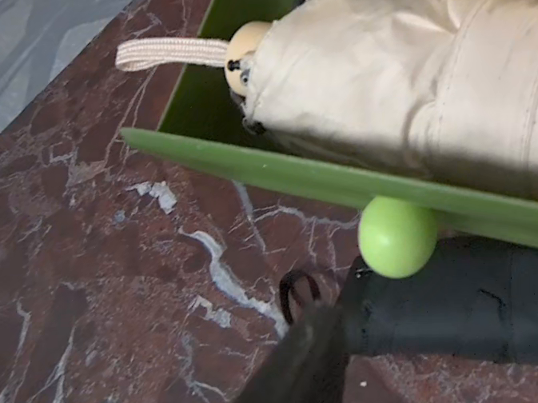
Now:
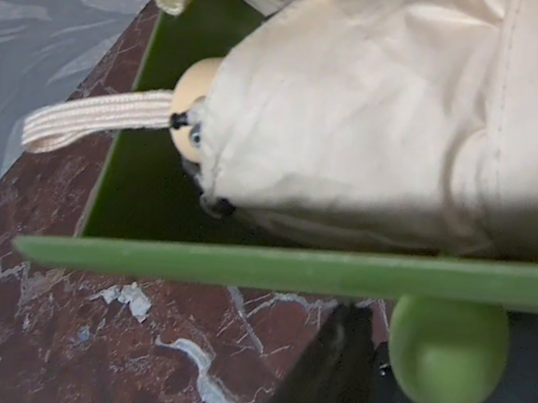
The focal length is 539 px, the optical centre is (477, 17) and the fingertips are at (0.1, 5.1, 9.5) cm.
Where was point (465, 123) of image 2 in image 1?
[422, 96]
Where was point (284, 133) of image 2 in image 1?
[305, 85]
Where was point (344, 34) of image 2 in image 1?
[351, 25]
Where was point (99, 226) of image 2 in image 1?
[171, 128]
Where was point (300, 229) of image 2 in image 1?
[308, 149]
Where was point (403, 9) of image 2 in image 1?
[392, 14]
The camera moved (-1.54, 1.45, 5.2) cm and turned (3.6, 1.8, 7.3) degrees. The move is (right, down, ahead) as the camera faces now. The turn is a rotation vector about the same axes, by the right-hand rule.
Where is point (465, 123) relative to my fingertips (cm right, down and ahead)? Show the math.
Match in image 1: (422, 96)
Lens distortion: small
With the camera's turn undone = (422, 96) rotated by (-3.6, -1.8, -7.3) degrees = (417, 139)
Disparity in x = 417 - 465 = -48 px
Pixels from centre = 417 - 477 = -60 px
Depth = (focal length × move right - pixels from centre × move ahead) / disparity = (539 × (-1.54) - (-60) × 5.2) / (-48) = (-830.06 - (-312)) / (-48) = -518.06 / (-48) = 10.8 cm
Right of the camera = (x - centre x) × depth / focal length = (465 - 477) × 10.8 / 539 = -0.2 cm
Down from the camera = (y - centre y) × depth / focal length = (123 - 17) × 10.8 / 539 = 2.1 cm
Offset = (right, down, depth) - fingertips = (-0.2, 2.1, 10.8) - (0.1, 5.1, 9.5) = (-0.3, -3.0, 1.3) cm
Is that point where the fingertips would close? no
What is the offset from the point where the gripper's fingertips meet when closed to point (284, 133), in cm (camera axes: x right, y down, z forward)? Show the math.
Match in image 1: (305, 85)
Lens distortion: small, but non-square pixels can throw off triangulation
Estimated depth ≈ 10.8 cm
Right of the camera = (x - centre x) × depth / focal length = (284 - 477) × 10.8 / 539 = -3.9 cm
Down from the camera = (y - centre y) × depth / focal length = (133 - 17) × 10.8 / 539 = 2.3 cm
Offset = (right, down, depth) - fingertips = (-3.9, 2.3, 10.8) - (0.1, 5.1, 9.5) = (-4.0, -2.8, 1.3) cm
Is that point where the fingertips would close? no
